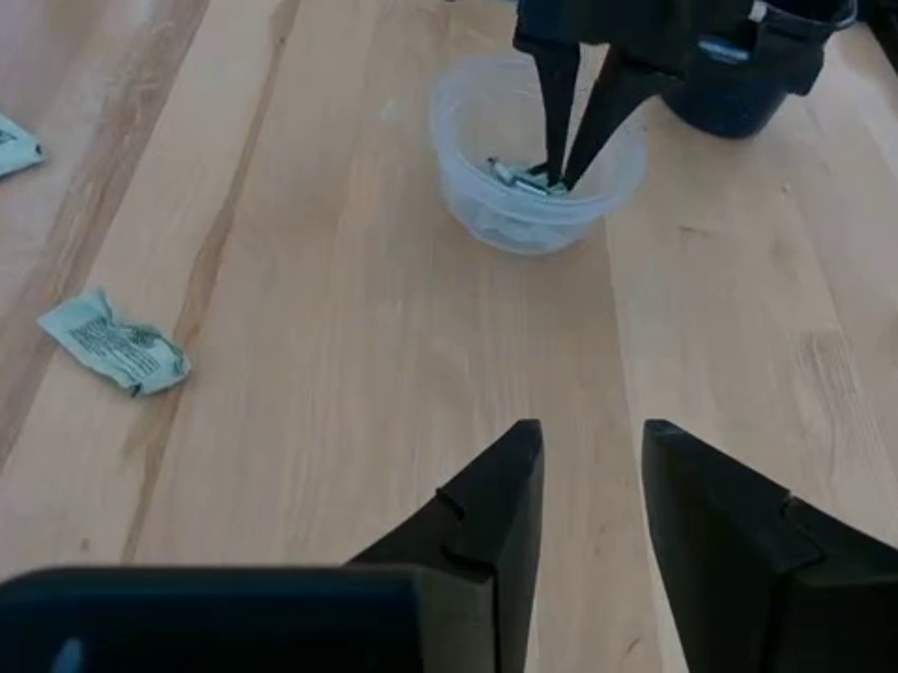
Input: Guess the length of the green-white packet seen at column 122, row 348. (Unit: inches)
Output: 2.1
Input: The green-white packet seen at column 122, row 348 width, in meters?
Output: 0.021
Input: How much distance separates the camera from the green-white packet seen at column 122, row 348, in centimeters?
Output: 22.8
